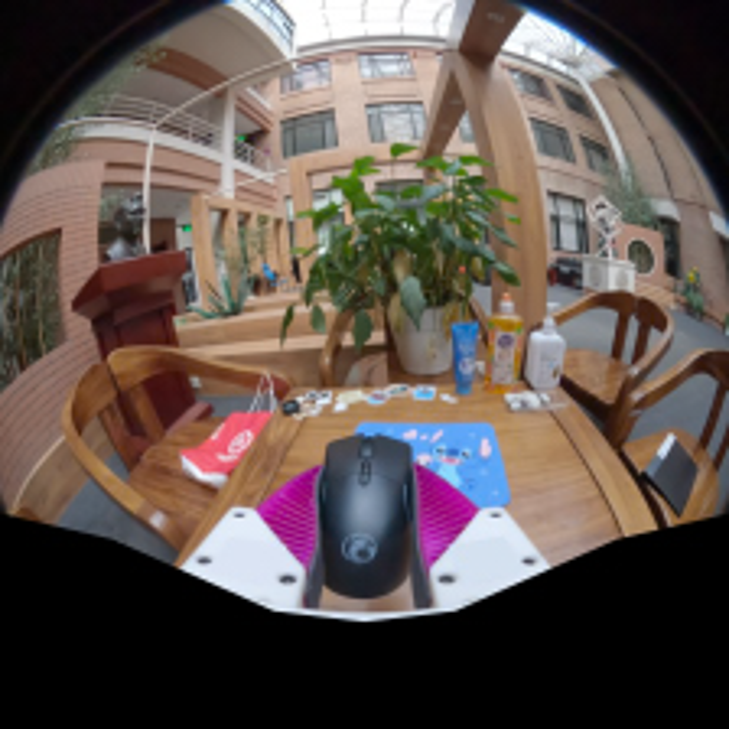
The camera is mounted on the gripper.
The spot at (304, 414) lies at roughly 589 millimeters from the camera.
In this image, the depth of the spot at (164, 275) is roughly 1145 millimeters.
The estimated distance from the spot at (164, 275) to the spot at (333, 138) is 5996 millimeters.
Straight-line distance, the spot at (336, 558) to the spot at (571, 424): 523 millimeters.
Of the spot at (571, 424) and the spot at (333, 138), the one farther from the camera is the spot at (333, 138).
